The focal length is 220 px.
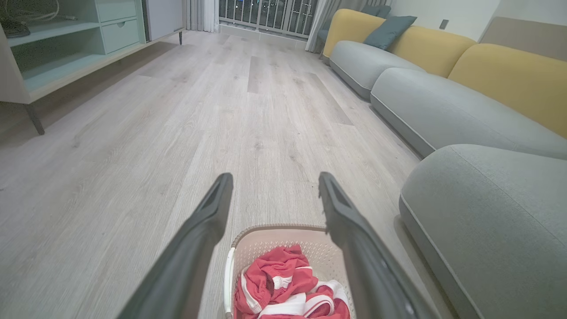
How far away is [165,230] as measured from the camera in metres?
0.616

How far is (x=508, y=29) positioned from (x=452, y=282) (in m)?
2.346

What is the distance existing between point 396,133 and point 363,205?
904 millimetres

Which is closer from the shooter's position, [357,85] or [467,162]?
[467,162]

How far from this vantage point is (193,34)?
318.1 cm

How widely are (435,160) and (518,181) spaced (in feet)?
0.648

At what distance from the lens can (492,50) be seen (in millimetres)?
1502

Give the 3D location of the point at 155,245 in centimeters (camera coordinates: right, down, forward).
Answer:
(-34.1, 25.4, 57.5)

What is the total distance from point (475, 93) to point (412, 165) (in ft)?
2.046

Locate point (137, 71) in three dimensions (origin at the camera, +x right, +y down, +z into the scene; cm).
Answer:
(-107.1, -60.2, 158.2)

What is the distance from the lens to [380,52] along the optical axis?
225.0 cm

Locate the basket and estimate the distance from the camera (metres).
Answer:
(262, 239), 0.512 metres

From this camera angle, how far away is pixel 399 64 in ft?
6.006

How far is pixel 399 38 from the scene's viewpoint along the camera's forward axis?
8.283 feet

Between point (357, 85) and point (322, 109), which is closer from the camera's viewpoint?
point (322, 109)

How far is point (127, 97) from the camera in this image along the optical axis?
1226mm

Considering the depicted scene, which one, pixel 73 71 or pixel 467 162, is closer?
pixel 467 162

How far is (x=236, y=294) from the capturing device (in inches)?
19.11
